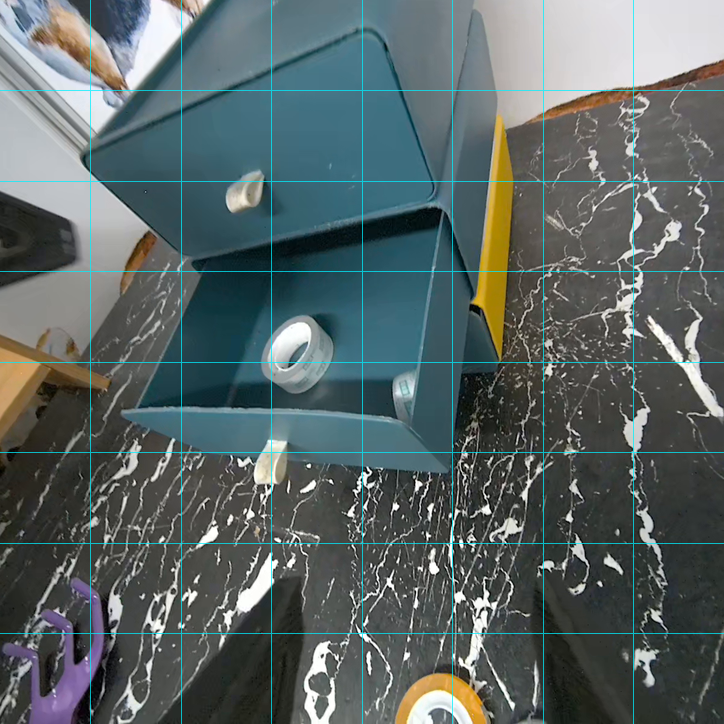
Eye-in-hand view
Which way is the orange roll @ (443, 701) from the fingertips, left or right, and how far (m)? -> Should be 0.013 m to the right.
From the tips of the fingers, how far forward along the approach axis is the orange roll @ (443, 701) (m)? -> Roughly 0.062 m ahead of the tips.
